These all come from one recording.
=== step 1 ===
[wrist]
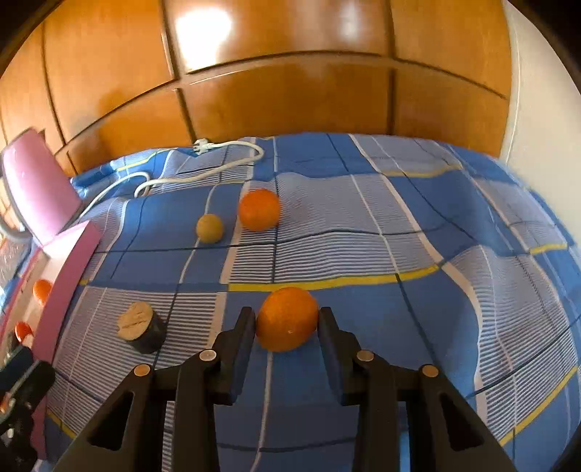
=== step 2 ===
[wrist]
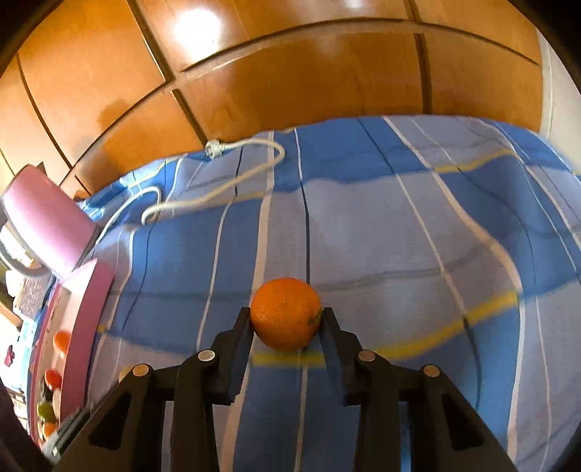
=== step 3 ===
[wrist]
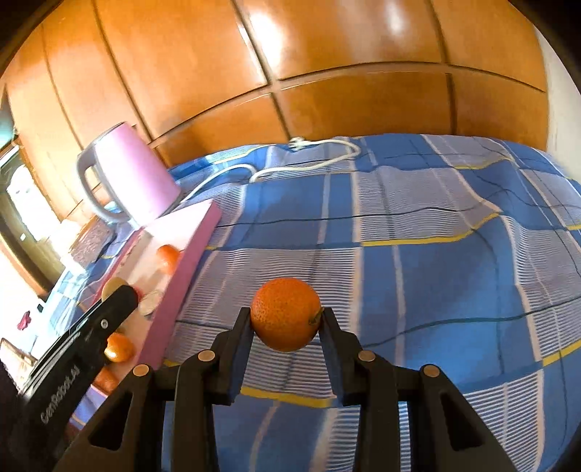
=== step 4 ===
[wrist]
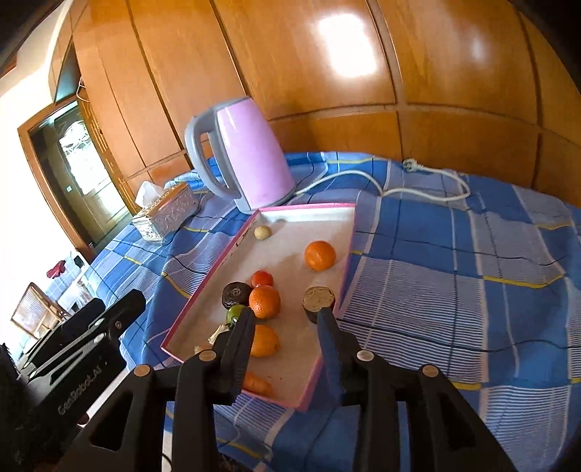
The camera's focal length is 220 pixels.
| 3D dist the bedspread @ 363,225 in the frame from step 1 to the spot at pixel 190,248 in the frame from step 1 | 0.163 m |
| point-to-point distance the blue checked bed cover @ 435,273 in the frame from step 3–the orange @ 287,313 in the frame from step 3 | 0.147 m |
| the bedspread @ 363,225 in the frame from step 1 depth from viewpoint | 0.193 m |
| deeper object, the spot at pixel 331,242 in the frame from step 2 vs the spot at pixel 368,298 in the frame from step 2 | the spot at pixel 331,242 in the frame from step 2 |
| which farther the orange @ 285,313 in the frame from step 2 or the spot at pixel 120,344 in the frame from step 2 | the spot at pixel 120,344 in the frame from step 2 |
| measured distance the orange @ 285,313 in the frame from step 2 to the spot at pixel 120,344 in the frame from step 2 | 0.176 m |
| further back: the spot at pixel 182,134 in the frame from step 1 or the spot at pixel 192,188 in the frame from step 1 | the spot at pixel 182,134 in the frame from step 1 |
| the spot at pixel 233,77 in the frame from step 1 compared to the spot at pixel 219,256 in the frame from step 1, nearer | the spot at pixel 219,256 in the frame from step 1 |
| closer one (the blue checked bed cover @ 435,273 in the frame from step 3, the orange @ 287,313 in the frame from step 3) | the orange |
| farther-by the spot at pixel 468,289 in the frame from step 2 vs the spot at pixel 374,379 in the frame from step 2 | 0.043 m |
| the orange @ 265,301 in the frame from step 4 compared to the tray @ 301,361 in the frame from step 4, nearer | the tray |
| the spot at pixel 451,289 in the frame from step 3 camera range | 0.148 m |
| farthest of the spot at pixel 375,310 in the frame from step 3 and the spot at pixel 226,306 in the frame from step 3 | the spot at pixel 226,306 in the frame from step 3 |
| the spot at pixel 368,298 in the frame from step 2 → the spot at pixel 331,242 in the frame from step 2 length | 0.052 m |
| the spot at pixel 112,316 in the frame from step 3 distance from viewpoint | 0.107 m |
